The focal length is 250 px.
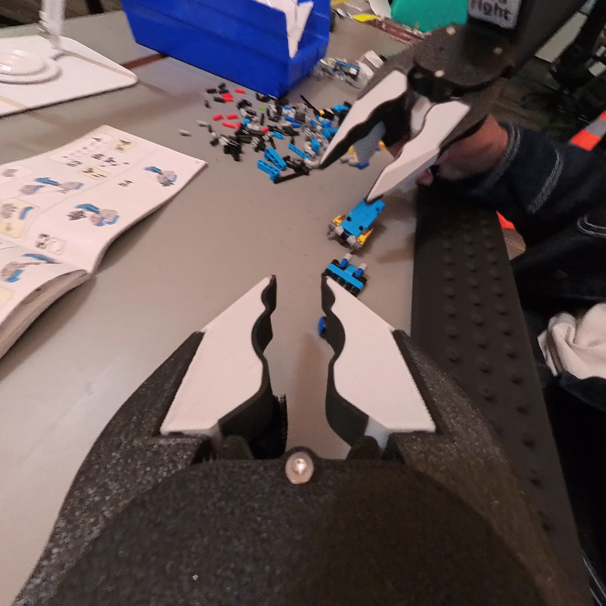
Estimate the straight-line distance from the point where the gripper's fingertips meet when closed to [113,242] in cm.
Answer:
18.0

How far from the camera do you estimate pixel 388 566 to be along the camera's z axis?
40 millimetres

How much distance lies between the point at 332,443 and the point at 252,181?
282mm

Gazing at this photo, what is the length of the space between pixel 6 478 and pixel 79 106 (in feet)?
1.283

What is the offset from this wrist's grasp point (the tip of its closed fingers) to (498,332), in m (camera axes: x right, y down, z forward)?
(0.167, 0.039, 0.065)

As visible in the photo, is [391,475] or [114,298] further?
[114,298]

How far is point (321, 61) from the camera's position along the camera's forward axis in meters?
0.524

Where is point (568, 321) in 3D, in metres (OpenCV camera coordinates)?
(0.304, 0.021, 0.291)

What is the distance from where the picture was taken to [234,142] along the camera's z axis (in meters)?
0.327

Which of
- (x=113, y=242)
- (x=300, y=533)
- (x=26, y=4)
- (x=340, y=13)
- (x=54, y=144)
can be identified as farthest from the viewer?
(x=26, y=4)

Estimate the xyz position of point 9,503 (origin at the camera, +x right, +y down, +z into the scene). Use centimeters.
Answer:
(-14.7, 10.1, 12.8)

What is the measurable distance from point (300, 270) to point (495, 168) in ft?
0.855

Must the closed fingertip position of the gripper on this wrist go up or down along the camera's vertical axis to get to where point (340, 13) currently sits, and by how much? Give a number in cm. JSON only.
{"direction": "up", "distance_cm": 97.0}

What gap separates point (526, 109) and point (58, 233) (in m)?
4.862

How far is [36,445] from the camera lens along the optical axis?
141 millimetres

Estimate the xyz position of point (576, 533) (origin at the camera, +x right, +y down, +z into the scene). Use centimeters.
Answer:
(15.6, 13.2, 14.5)

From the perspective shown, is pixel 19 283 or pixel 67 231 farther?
pixel 67 231

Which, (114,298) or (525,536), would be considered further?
(114,298)

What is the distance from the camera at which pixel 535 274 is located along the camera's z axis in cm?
29.5

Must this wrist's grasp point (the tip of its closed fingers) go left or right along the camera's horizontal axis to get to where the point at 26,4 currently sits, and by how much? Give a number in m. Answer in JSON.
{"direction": "left", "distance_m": 1.968}

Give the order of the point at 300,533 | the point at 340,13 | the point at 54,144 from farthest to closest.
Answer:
1. the point at 340,13
2. the point at 54,144
3. the point at 300,533

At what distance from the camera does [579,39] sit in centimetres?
288.6

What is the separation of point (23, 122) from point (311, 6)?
49.9 centimetres

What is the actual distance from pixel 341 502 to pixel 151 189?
0.989 feet

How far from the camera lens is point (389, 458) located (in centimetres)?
6.4

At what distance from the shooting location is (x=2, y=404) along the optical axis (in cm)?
14.7

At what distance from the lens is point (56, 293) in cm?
17.6
